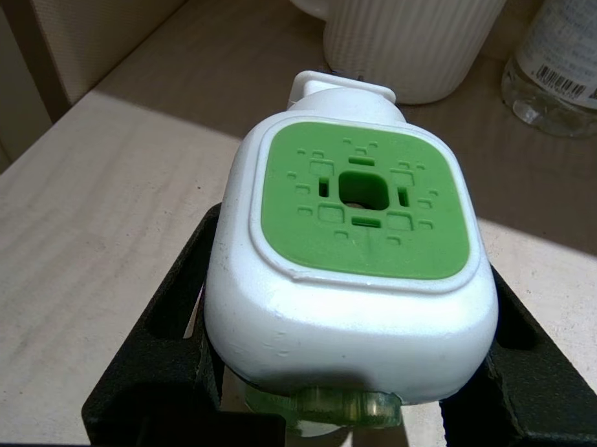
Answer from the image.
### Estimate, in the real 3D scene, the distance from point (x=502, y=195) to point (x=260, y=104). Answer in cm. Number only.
12.9

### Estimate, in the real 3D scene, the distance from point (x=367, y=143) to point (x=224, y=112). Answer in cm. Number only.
14.6

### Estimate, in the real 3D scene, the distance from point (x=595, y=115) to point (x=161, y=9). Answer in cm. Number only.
24.8

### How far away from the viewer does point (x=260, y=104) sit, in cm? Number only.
21.9

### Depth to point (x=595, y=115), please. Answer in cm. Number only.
22.2

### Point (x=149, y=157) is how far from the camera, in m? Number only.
0.186

